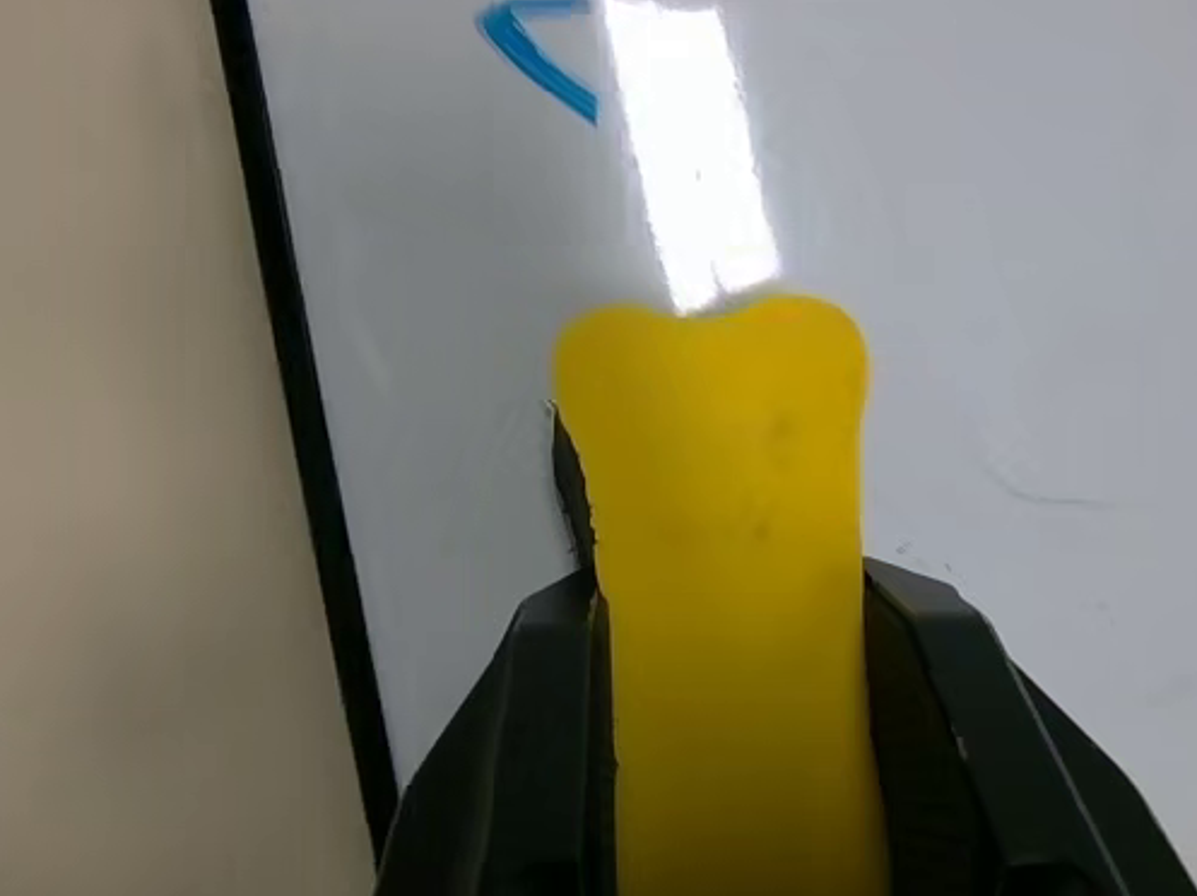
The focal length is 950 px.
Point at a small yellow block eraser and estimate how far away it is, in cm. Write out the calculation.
Position in the image: (714, 429)
Edges: (614, 651), (861, 636)
Apparent size = sqrt((861 - 614)^2 + (651 - 636)^2) = 247 px
Actual size: about 2.2 cm
Distance from the camera = focal length * actual size / apparent size = 950 * 2.2 / 247 = 8.5 cm
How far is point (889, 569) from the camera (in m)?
0.096
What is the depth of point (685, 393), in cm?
9.0
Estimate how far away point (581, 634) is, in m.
0.081
